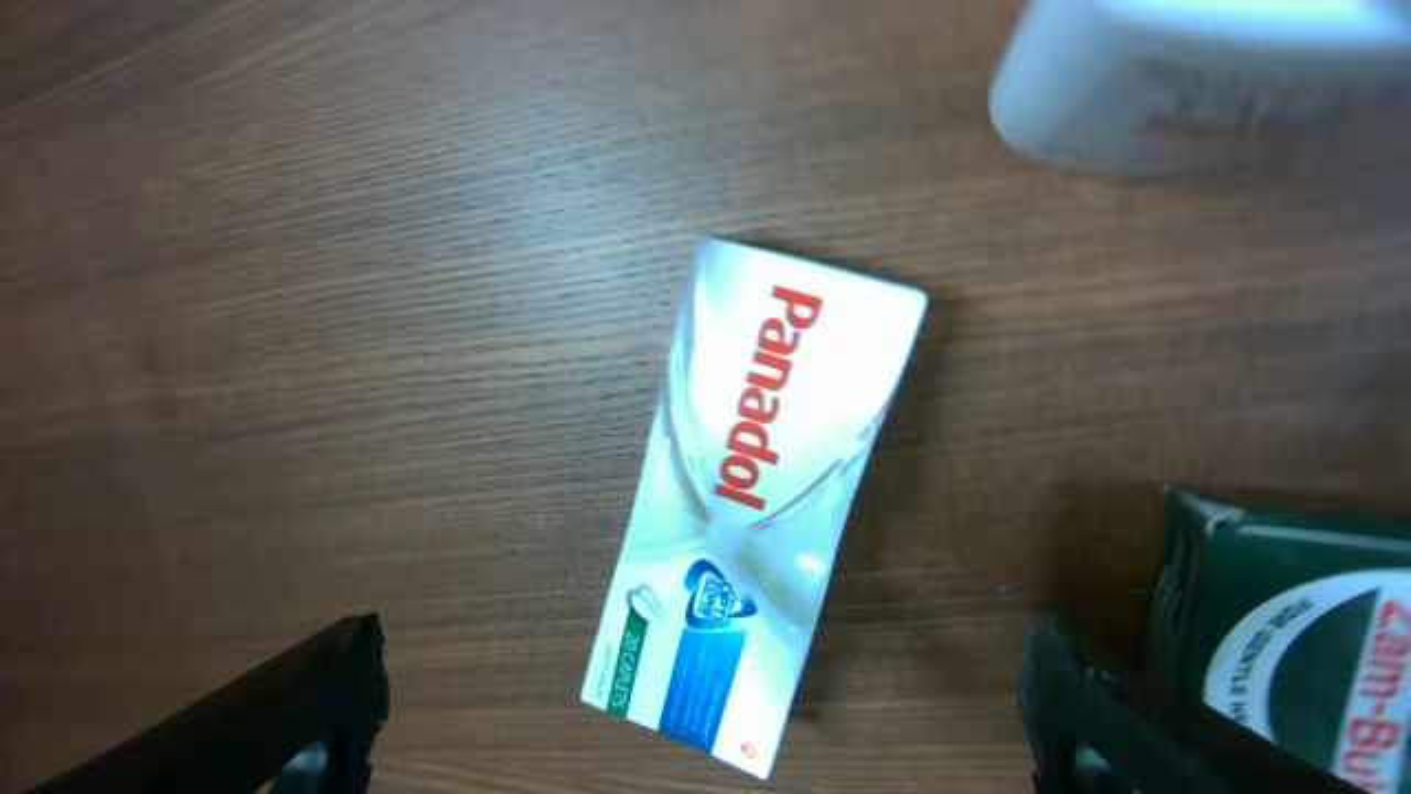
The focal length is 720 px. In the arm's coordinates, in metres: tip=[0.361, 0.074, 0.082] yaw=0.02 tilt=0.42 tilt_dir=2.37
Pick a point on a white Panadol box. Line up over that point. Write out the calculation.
White Panadol box: at (796, 329)
Going straight down, the gripper lands at: (791, 513)
Offset right in the image: about 0.000 m
Offset up in the image: about 0.039 m
Image right, in the arm's axes = (cos(yaw), sin(yaw)) = (cos(0.02), sin(0.02)) = (1.000, 0.020)
Image up, in the arm's axes = (-sin(yaw), cos(yaw)) = (-0.020, 1.000)
Move = offset right * image right + offset up * image up = 0.000 * (1.000, 0.020) + 0.039 * (-0.020, 1.000) = (-0.001, 0.039) m
Target = tip + move = (0.361, 0.074) + (-0.001, 0.039) = (0.360, 0.113) m
Distance to move = sqrt((-0.001)^2 + 0.039^2) = 0.039 m
Lined up already (within 0.02 m)? 0.039 >= 0.02, so no
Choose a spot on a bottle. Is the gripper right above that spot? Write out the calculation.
Bottle: at (1237, 65)
Going straight down, the gripper lands at: (791, 513)
Offset right in the image: about 0.082 m
Offset up in the image: about 0.093 m
Image right, in the arm's axes = (cos(yaw), sin(yaw)) = (cos(0.02), sin(0.02)) = (1.000, 0.020)
Image up, in the arm's axes = (-sin(yaw), cos(yaw)) = (-0.020, 1.000)
Move = offset right * image right + offset up * image up = 0.082 * (1.000, 0.020) + 0.093 * (-0.020, 1.000) = (0.080, 0.095) m
Target = tip + move = (0.361, 0.074) + (0.080, 0.095) = (0.441, 0.169) m
Distance to move = sqrt(0.080^2 + 0.095^2) = 0.124 m
Lined up (within 0.02 m)? 0.124 >= 0.02, so no
